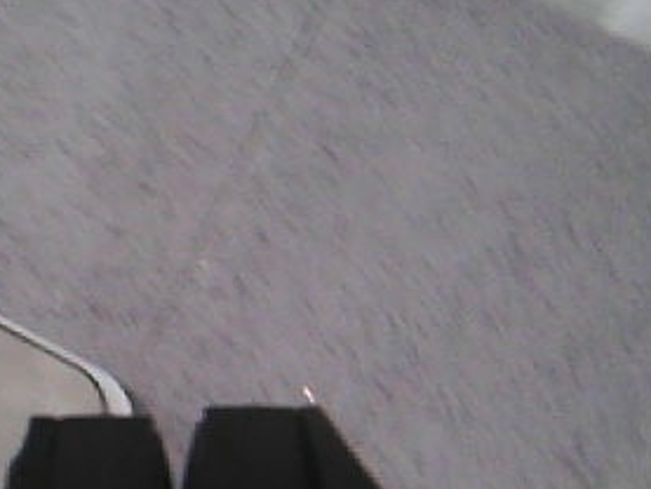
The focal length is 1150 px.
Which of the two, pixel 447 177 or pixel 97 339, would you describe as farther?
pixel 447 177

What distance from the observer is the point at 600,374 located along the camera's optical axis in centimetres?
47.5

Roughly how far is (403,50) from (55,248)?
191 millimetres

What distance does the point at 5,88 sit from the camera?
0.459 m

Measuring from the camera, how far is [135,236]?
0.444 m

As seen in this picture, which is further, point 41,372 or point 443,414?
point 443,414

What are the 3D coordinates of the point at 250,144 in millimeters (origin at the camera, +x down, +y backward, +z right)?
(-41, -480, -31)

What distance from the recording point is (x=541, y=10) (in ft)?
1.856

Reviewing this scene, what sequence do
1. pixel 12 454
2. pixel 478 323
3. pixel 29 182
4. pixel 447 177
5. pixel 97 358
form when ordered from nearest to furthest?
pixel 12 454
pixel 97 358
pixel 29 182
pixel 478 323
pixel 447 177

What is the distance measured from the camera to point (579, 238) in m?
0.504

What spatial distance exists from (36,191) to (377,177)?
0.143 m

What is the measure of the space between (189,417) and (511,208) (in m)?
0.171

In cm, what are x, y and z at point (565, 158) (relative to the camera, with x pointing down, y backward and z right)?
(-3.8, -52.4, 10.2)

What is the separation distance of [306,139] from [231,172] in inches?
1.52

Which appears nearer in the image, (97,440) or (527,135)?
(97,440)

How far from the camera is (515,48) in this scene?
549mm

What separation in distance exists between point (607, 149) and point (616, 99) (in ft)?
0.099

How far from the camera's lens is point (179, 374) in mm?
421

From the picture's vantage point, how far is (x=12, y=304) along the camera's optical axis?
414 millimetres

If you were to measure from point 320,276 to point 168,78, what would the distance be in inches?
4.24

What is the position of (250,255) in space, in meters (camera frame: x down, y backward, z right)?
(0.004, -0.455, -0.029)

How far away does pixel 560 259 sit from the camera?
496mm

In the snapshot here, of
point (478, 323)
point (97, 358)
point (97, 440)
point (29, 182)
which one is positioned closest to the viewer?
point (97, 440)
